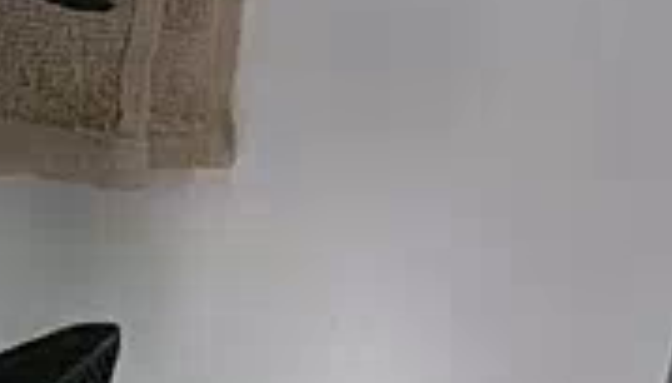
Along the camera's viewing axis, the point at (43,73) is 0.219 m out.
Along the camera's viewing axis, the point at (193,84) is 0.235 m out.
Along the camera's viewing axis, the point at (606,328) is 0.348 m out.
